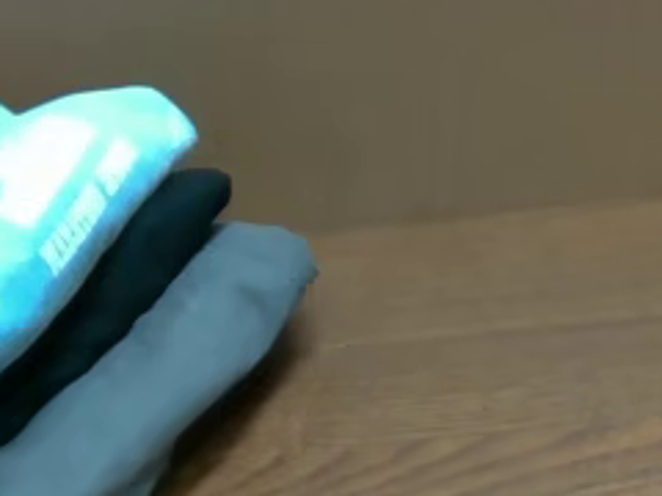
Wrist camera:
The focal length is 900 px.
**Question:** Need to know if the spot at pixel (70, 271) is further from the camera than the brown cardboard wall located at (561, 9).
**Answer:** no

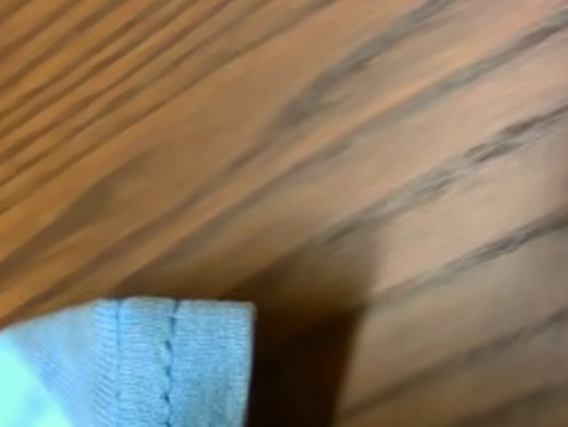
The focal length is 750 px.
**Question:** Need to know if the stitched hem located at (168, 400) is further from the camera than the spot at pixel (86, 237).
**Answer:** no

